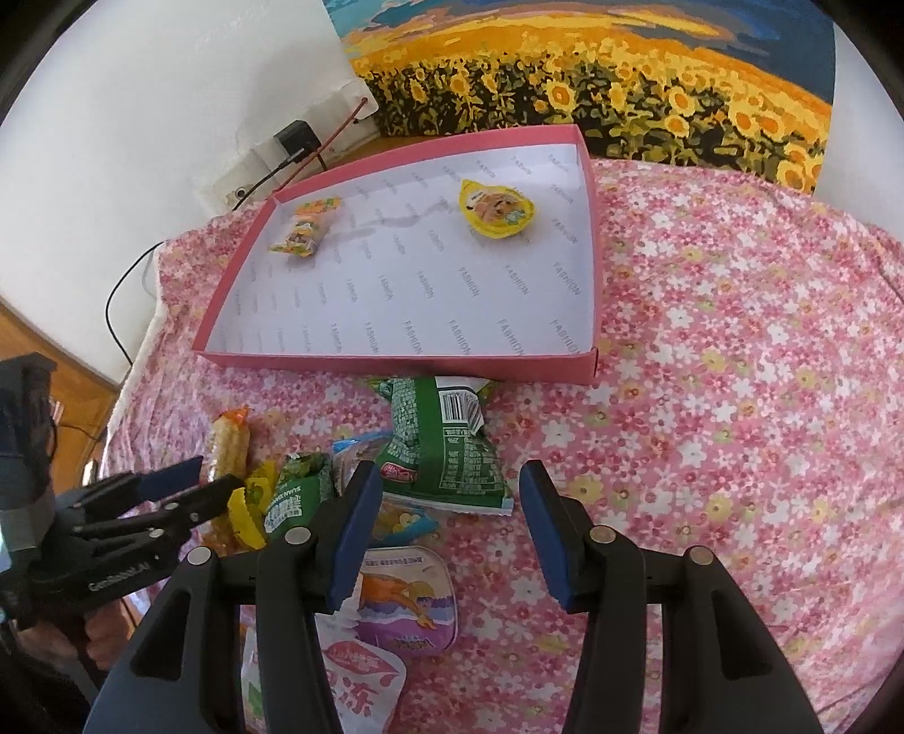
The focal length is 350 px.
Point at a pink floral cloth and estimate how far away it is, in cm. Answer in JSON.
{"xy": [734, 367], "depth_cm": 12.5}
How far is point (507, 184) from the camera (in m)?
0.21
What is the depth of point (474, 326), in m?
0.18
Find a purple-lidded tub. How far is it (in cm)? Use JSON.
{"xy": [409, 598], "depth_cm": 11.4}
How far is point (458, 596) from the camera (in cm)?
12.3
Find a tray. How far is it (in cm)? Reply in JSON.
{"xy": [395, 359], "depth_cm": 15.1}
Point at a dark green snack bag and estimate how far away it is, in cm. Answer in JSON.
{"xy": [446, 445], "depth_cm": 12.2}
